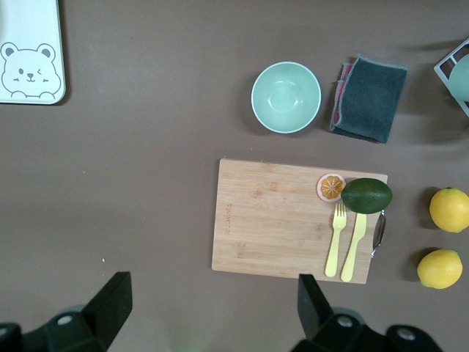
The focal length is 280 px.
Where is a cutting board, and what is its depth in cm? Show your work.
Position in the image: (274, 223)
Edges: (293, 277), (303, 167)
Size in pixels = sqrt((303 - 293)^2 + (277 - 167)^2) = 110 px
Real size ≈ 23.4 cm
Depth = focal length * real size / size in pixels = 280 * 23.4 / 110 = 59.6 cm
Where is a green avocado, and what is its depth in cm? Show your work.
Position in the image: (365, 196)
Edges: (366, 178), (366, 213)
Size in pixels = 213 - 178 = 35 px
Real size ≈ 6.3 cm
Depth = focal length * real size / size in pixels = 280 * 6.3 / 35 = 50.4 cm
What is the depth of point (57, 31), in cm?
52.2
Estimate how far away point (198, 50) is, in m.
0.526
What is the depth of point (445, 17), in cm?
50.2
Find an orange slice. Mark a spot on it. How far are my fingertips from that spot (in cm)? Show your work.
Where the fingertips would meet: at (217, 280), depth ≈ 16.4 cm
Orange slice: at (330, 186), depth ≈ 54.9 cm
Forward = object depth - fingertip depth = 54.9 - 16.4 = 38.5 cm
Right of the fingertips ≈ 19.3 cm
Down from the fingertips ≈ -4.2 cm
Distance = sqrt(forward^2 + right^2 + down^2) = sqrt(38.5^2 + 19.3^2 + (-4.2)^2) = 43.3 cm
